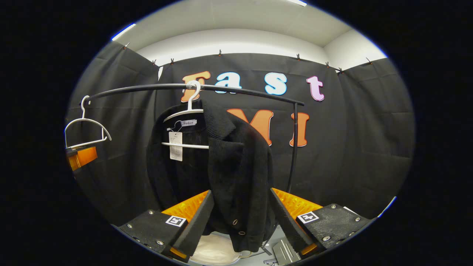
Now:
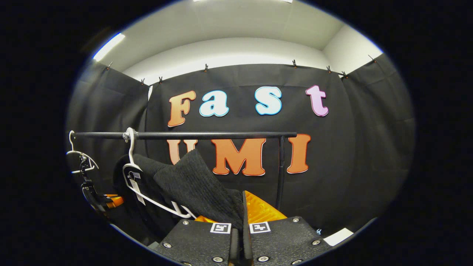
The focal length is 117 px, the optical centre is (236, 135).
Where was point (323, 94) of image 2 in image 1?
[321, 84]
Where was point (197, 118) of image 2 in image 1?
[212, 94]
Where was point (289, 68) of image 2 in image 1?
[294, 60]
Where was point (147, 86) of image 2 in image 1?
[158, 67]
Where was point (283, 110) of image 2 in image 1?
[287, 93]
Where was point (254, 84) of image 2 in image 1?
[264, 69]
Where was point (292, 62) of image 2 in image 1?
[296, 56]
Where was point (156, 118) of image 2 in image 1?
[167, 94]
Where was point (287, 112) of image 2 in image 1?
[290, 94]
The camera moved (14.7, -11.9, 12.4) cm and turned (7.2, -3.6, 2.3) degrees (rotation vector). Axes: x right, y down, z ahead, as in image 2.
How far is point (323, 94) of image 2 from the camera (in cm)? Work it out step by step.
Match in image 1: (321, 84)
Lens distortion: too large to triangulate
Depth by eye ≈ 71.1 cm
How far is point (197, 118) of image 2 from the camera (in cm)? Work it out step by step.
Match in image 1: (212, 94)
Lens distortion: too large to triangulate
Depth by eye ≈ 91.4 cm
